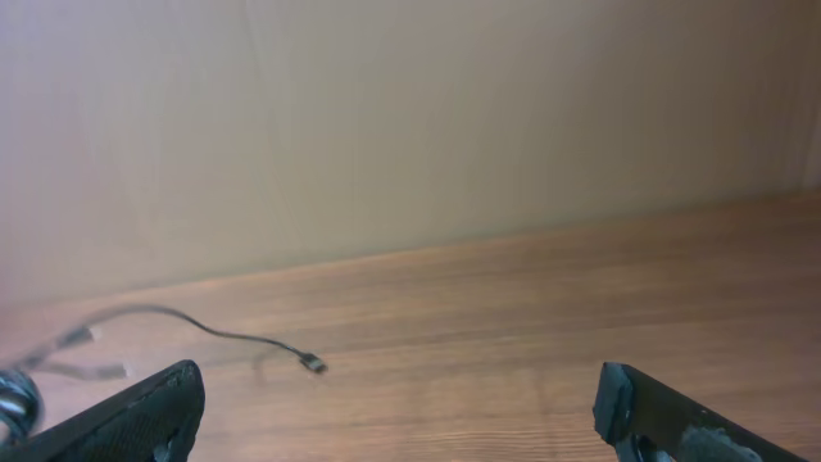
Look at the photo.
From the tips of the fingers, how far is it to the small plug at column 314, row 365? Reply in plain English.
It's 14.2 inches.

